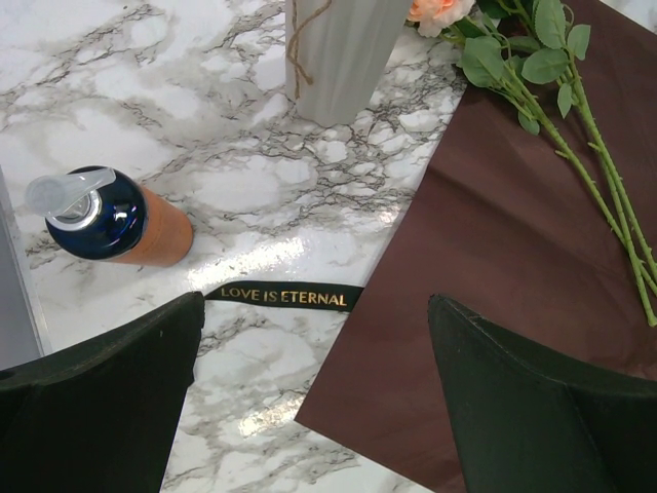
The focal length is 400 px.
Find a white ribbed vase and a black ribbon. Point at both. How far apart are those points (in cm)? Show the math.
White ribbed vase: pixel (347, 43), depth: about 24.9 cm
Black ribbon: pixel (263, 293), depth: about 36.3 cm
Gap in the image plane: about 18.2 cm
Depth gap = 36.3 - 24.9 = 11.4 cm
Straight-line distance = sqrt(gap in the image plane^2 + depth gap^2) = sqrt(18.2^2 + 11.4^2) = 21.5 cm
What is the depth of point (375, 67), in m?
0.29
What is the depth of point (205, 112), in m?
0.38
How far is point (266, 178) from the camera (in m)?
0.38
